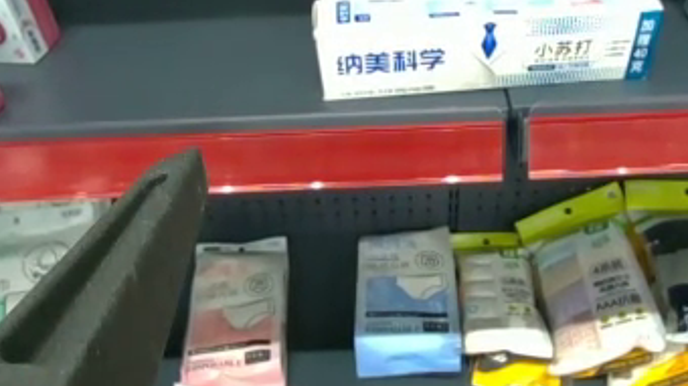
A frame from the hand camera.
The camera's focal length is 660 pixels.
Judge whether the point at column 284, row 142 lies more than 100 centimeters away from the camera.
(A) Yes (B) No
B
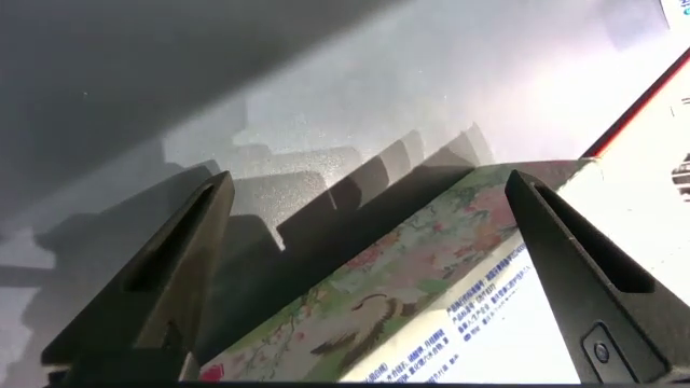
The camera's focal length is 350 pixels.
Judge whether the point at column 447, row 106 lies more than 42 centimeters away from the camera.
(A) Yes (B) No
B
